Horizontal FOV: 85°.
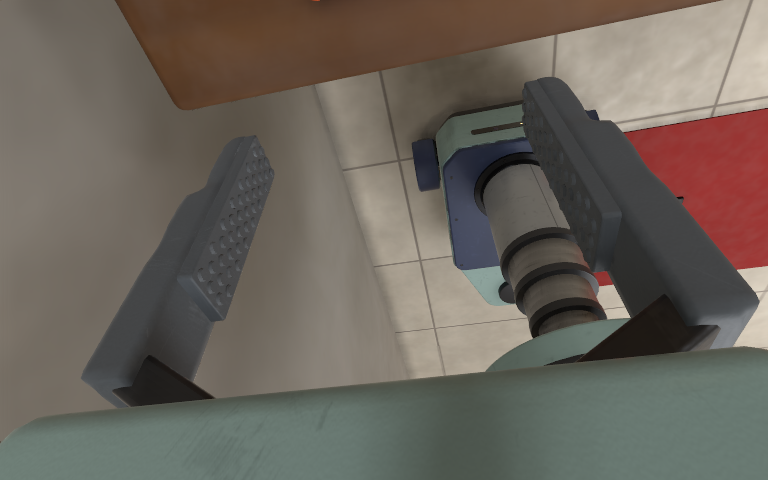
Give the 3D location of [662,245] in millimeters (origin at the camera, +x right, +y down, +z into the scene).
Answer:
(44, 1, 67)

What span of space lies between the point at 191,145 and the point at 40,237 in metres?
0.223

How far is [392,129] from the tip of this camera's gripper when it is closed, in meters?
1.055

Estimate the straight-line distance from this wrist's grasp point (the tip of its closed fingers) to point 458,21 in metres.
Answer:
0.157

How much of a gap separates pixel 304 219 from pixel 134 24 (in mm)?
593

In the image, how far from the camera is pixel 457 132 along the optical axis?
97.5 centimetres

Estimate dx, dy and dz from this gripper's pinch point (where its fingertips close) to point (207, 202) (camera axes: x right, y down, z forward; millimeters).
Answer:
(-46, 24, -25)

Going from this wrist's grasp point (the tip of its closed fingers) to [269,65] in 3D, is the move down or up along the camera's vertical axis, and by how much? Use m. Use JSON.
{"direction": "up", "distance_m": 0.077}

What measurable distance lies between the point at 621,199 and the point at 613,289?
5.711 feet

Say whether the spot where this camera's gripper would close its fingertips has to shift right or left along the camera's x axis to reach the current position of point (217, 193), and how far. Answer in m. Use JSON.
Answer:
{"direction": "left", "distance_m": 0.045}

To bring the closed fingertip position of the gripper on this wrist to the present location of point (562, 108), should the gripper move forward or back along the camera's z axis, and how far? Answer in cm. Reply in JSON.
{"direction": "back", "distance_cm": 2.7}

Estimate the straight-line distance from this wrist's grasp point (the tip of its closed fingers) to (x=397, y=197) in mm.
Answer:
1183

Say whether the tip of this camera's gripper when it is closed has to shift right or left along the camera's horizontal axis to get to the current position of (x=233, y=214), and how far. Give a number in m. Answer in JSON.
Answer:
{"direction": "left", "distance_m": 0.040}

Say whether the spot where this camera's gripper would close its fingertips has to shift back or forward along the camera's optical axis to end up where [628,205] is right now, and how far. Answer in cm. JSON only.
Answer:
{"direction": "back", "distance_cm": 5.6}

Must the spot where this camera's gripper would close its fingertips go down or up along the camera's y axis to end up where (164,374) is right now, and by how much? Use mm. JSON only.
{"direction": "down", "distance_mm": 57}

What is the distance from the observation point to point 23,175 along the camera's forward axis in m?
0.281

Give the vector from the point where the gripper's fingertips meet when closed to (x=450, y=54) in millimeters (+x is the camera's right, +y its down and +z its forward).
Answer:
(40, -83, 132)

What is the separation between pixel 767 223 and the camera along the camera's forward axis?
1.355m

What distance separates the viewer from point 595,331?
50.2 centimetres

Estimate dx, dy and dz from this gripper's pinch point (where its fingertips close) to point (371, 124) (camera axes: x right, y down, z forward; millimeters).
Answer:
(-36, -280, 1010)
